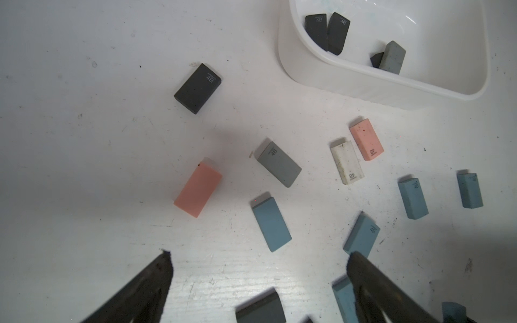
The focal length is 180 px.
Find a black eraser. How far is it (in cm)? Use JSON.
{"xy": [192, 94], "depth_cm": 18.1}
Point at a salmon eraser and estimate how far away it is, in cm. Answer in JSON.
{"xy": [198, 190], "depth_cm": 17.1}
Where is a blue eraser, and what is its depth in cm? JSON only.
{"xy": [410, 187], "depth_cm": 22.9}
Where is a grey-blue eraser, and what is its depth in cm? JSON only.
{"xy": [268, 216], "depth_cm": 18.4}
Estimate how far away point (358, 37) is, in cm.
24.7
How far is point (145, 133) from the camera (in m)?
0.175
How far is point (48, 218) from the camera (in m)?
0.151
